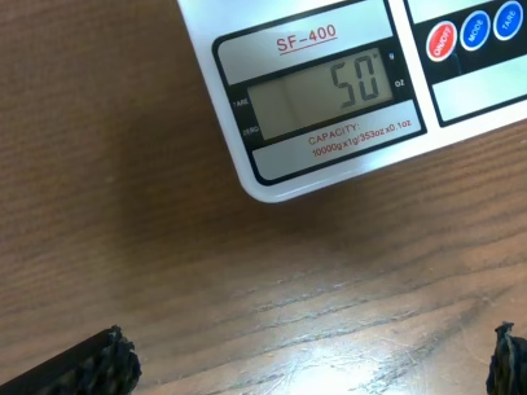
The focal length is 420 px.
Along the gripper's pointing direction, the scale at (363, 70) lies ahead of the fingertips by 4 in.
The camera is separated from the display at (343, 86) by 6 in.
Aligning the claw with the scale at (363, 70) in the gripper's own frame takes 1 in to the right and 2 in up.
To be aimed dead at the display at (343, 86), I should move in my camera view up.
